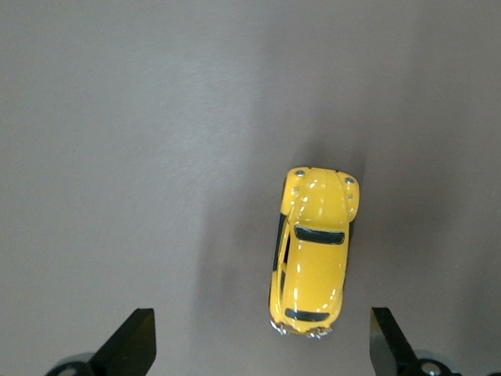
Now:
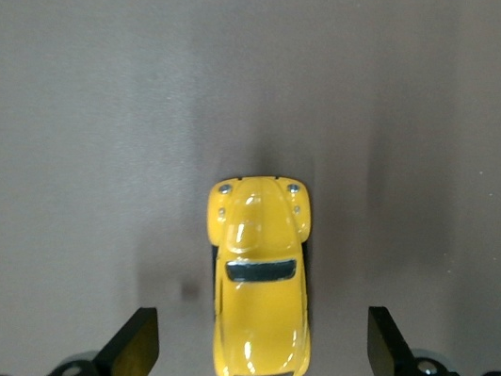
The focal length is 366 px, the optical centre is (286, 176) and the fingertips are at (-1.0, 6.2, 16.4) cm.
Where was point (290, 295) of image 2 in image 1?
[337, 257]
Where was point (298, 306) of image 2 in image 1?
[341, 267]
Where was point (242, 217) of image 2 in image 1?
[310, 196]
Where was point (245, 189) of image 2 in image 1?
[314, 176]
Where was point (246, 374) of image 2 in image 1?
[293, 309]
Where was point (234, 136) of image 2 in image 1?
[300, 129]
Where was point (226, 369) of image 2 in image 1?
[278, 306]
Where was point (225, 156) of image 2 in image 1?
[293, 145]
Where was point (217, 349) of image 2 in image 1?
[274, 289]
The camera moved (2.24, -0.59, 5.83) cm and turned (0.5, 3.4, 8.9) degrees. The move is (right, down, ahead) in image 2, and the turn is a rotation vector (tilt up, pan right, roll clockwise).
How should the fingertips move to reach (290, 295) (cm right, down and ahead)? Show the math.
Match in image 1: (337, 257)
Lens distortion: small
Corrected for the turn = (337, 257) rotated by (-0.5, -3.4, -8.9) degrees = (327, 253)
Disparity in y = 253 - 295 = -42 px
Pixels from centre = 253 - 176 = 77 px
Depth = (focal length * move down - pixels from centre * move ahead) / disparity = (366 * (-0.59) - 77 * 5.83) / (-42) = (-215.94 - 448.91) / (-42) = -664.85 / (-42) = 15.8 cm
Right of the camera = (x - centre x) * depth / focal length = (290 - 286) * 15.8 / 366 = 0.2 cm
Down from the camera = (y - centre y) * depth / focal length = (295 - 176) * 15.8 / 366 = 5.1 cm
Offset = (right, down, depth) - fingertips = (0.2, 5.1, 15.8) - (-1.0, 6.2, 16.4) = (1.2, -1.1, -0.6) cm
Between the fingers? maybe
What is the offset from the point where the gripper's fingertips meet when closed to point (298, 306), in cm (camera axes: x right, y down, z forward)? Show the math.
Match in image 1: (341, 267)
Lens distortion: small
Corrected for the turn = (341, 267) rotated by (-0.5, -3.4, -8.9) degrees = (333, 262)
Disparity in y = 262 - 306 = -44 px
Pixels from centre = 262 - 176 = 86 px
Depth = (focal length * move down - pixels from centre * move ahead) / disparity = (366 * (-0.59) - 86 * 5.83) / (-44) = (-215.94 - 501.38) / (-44) = -717.32 / (-44) = 16.3 cm
Right of the camera = (x - centre x) * depth / focal length = (298 - 286) * 16.3 / 366 = 0.5 cm
Down from the camera = (y - centre y) * depth / focal length = (306 - 176) * 16.3 / 366 = 5.8 cm
Offset = (right, down, depth) - fingertips = (0.5, 5.8, 16.3) - (-1.0, 6.2, 16.4) = (1.5, -0.4, -0.1) cm
Between the fingers? yes
